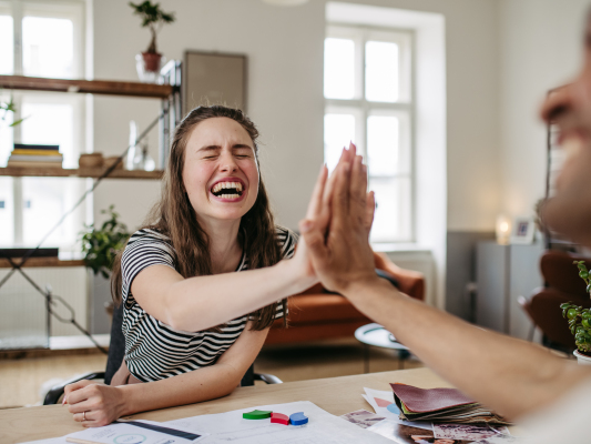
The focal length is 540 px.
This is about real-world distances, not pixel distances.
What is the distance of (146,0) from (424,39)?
3.30m

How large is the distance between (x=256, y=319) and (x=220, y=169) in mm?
390

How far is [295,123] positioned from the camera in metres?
5.02

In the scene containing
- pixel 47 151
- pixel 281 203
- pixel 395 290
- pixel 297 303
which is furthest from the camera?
pixel 281 203

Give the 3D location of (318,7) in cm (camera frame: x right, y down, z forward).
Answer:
(22, -199, 503)

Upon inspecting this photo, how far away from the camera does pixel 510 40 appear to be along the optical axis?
17.8 feet

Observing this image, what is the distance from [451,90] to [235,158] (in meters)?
4.56

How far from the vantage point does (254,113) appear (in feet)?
16.1

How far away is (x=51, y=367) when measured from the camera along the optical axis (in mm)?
3860

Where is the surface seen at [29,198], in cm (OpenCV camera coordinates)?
(-223, -20, 460)

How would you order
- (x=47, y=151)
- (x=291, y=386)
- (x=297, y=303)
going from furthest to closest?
(x=297, y=303), (x=47, y=151), (x=291, y=386)

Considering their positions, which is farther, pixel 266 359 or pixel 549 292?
pixel 266 359

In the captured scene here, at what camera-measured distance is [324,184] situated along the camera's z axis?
836 millimetres

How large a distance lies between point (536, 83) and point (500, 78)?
1.85 feet

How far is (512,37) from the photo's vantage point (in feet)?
17.7

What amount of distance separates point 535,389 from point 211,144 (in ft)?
3.27

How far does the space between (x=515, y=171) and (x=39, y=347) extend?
14.7 ft

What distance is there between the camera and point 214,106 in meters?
1.50

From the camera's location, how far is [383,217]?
19.1ft

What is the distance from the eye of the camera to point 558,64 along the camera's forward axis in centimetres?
478

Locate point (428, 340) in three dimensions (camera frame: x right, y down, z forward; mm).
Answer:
(170, 151, 691)

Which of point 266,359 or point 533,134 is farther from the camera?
point 533,134

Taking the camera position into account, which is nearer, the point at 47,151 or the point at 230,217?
the point at 230,217
